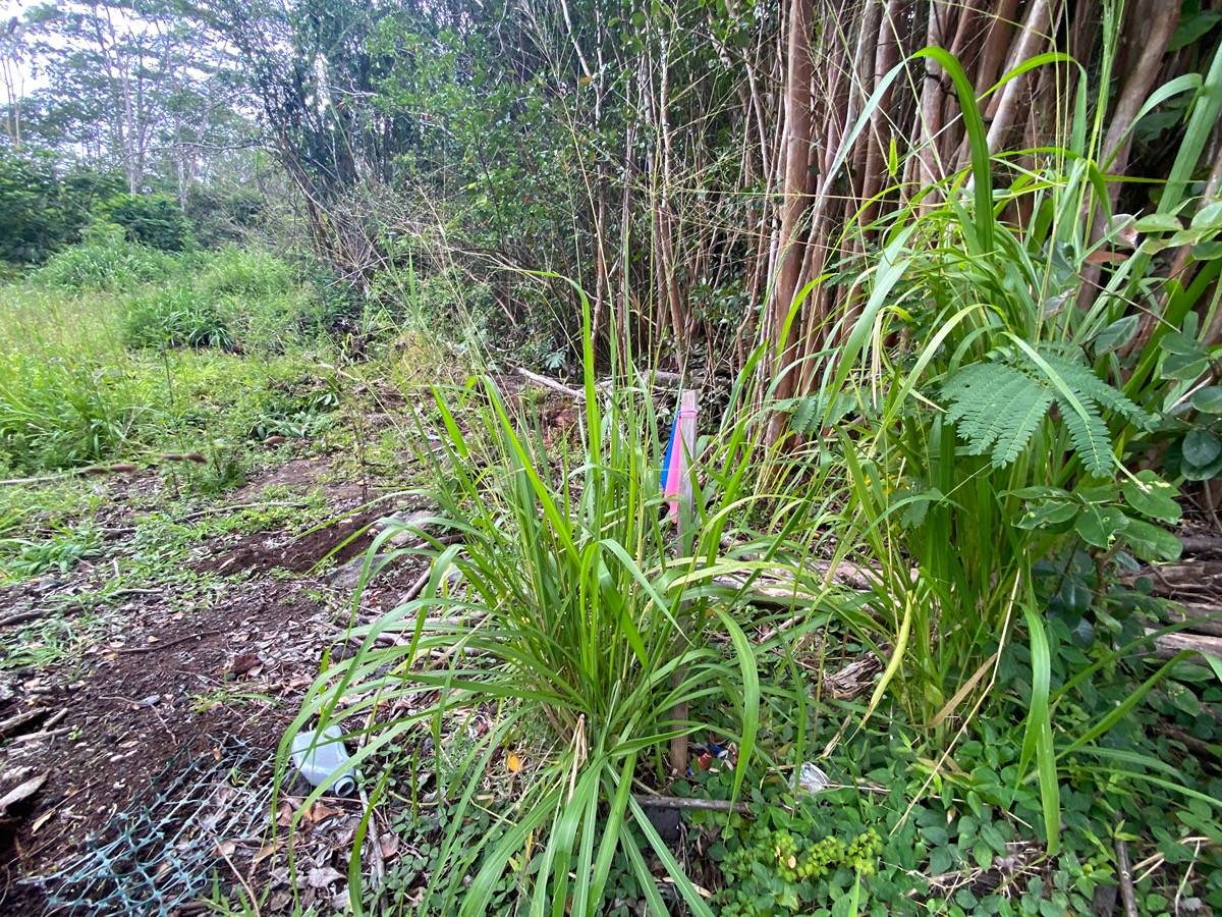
The range from the camera to the wooden stake is 1.6 m.
The depth of the fallen branch at <691, 803> is 1.5 m.
A ruler laid along the wooden stake would read about 0.9 m.
